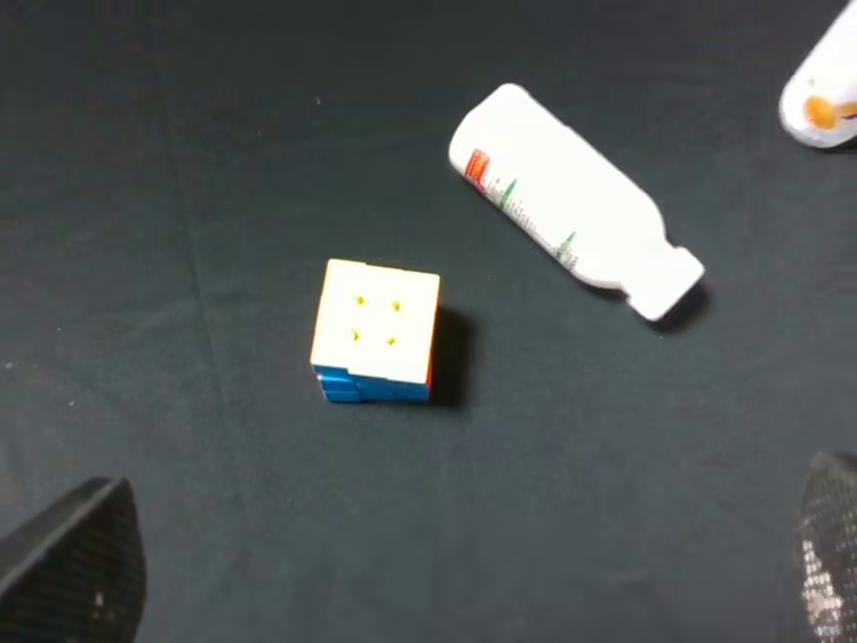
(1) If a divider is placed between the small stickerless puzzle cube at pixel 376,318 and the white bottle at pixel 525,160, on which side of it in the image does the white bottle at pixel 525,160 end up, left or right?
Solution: Right.
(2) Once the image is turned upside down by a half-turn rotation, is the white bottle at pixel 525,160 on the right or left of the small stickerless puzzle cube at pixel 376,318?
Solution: Left.
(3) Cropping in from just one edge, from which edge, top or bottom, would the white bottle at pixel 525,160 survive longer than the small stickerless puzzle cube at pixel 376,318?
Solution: Bottom.
